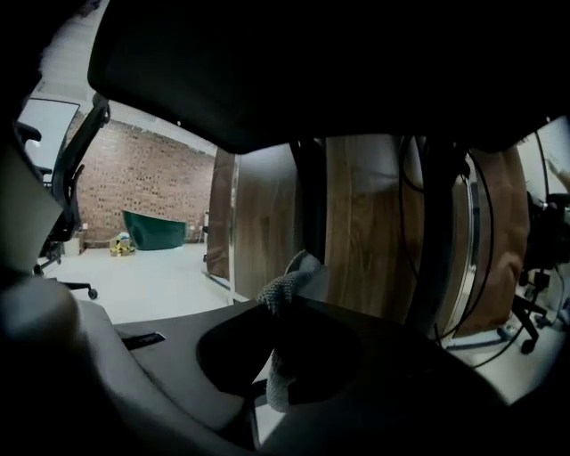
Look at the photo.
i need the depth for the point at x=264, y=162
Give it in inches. 18.4 inches
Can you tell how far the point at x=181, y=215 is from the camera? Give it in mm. 3096 millimeters
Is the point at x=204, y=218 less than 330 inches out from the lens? Yes
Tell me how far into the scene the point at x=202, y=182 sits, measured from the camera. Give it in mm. 3566 millimeters
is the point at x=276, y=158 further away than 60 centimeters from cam No
